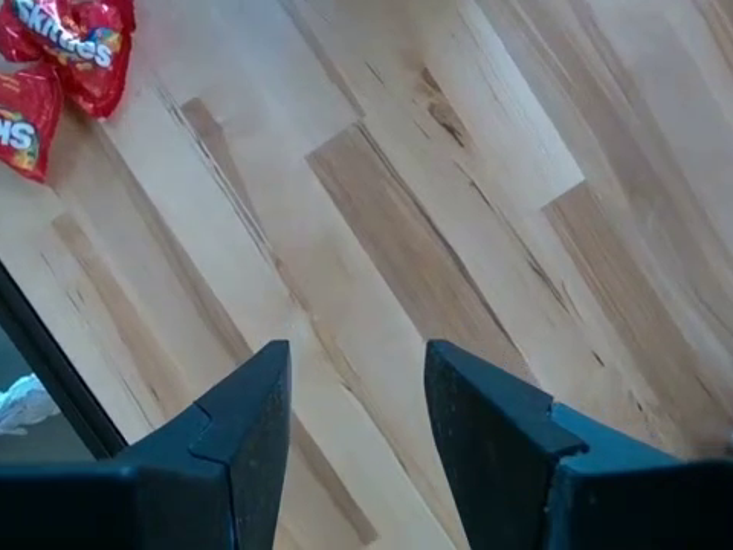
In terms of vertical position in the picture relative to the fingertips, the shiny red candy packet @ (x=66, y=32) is further up.
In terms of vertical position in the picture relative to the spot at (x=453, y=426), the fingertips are further up.
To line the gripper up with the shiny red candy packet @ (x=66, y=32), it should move 146 millimetres to the left and 85 millimetres up.
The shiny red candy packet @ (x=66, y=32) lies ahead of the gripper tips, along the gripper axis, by 193 millimetres.
